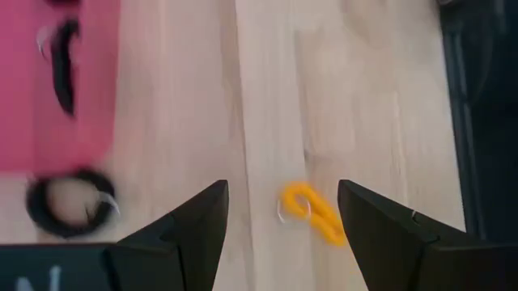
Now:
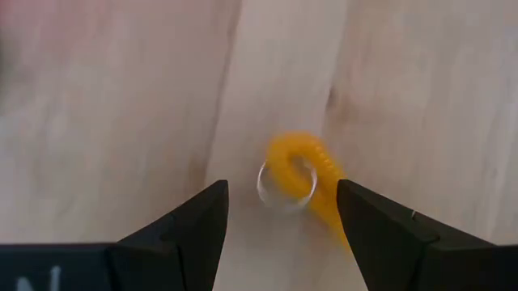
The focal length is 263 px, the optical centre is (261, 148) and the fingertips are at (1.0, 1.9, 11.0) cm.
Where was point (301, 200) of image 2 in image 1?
[304, 218]
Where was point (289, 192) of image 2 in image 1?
[297, 214]
